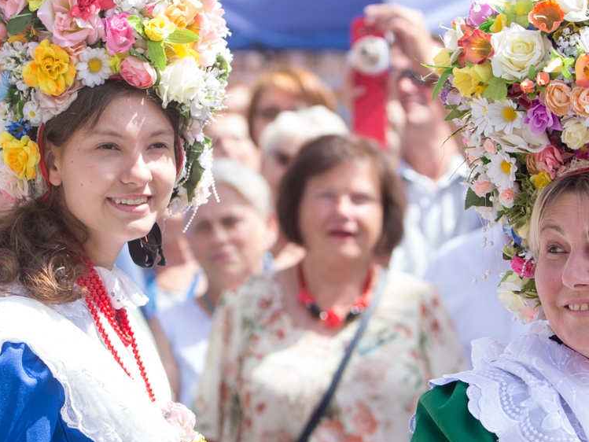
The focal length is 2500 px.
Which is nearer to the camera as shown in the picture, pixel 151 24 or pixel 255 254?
pixel 151 24

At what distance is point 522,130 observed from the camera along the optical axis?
4505 mm

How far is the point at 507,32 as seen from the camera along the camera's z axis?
445 centimetres

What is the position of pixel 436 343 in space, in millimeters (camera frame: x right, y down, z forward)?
(432, 374, 7670)

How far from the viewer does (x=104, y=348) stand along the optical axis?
15.2 ft

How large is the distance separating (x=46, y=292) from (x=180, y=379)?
3.86 m

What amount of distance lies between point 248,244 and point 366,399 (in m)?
1.76

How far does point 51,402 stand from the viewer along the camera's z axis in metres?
4.27

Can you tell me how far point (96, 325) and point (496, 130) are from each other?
0.84m

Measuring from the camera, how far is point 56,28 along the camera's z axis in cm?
478

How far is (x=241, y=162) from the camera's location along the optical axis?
1049cm

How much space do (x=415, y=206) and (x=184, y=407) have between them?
5.63 meters

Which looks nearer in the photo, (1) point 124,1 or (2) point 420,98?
(1) point 124,1

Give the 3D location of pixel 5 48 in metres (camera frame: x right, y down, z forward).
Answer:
(-0.57, -0.34, 4.95)

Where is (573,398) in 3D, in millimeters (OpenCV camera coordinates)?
(473, 301, 4277)

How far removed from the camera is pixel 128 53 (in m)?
4.81

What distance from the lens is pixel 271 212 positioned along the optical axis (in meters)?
10.6

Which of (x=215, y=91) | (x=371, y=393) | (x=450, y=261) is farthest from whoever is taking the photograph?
(x=450, y=261)

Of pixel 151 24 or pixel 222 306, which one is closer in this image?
pixel 151 24

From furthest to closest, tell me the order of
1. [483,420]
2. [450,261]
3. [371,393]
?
1. [450,261]
2. [371,393]
3. [483,420]

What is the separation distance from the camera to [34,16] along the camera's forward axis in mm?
4871

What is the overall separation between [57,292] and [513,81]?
91 cm

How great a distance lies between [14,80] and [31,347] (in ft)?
2.66
